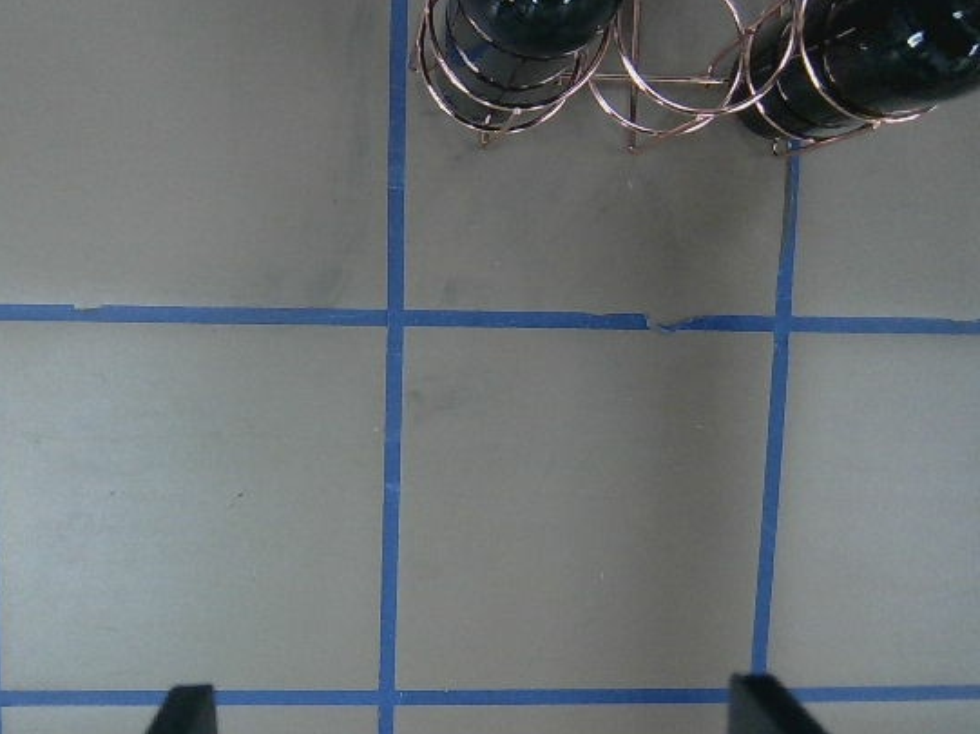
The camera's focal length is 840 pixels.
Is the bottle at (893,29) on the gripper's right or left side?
right

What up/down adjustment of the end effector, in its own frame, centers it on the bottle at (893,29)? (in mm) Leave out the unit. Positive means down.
-193

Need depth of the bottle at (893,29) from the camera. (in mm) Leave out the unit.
358

